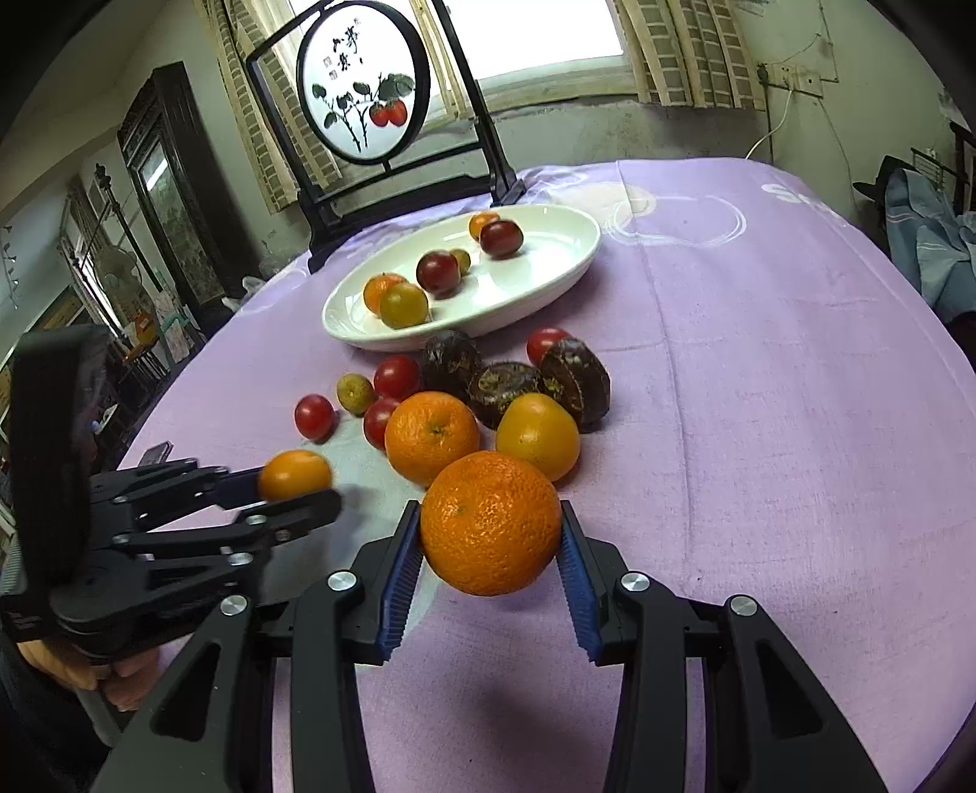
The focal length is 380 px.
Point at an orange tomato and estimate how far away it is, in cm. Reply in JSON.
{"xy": [296, 472], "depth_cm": 16.2}
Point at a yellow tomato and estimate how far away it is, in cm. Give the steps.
Pixel: (537, 430)
Opposite edges: (504, 413), (578, 454)
Span in pixels = √((578 - 504)² + (454 - 413)²) = 85 px
Real span ≈ 3.7 cm
Distance from the camera = focal length × real span / span in pixels = 380 × 3.7 / 85 = 16.5 cm
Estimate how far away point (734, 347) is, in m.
0.185
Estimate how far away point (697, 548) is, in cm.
12.5
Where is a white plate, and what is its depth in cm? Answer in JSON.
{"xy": [564, 229], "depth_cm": 32.5}
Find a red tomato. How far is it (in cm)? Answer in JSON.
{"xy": [313, 411], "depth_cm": 23.1}
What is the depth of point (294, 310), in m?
0.438
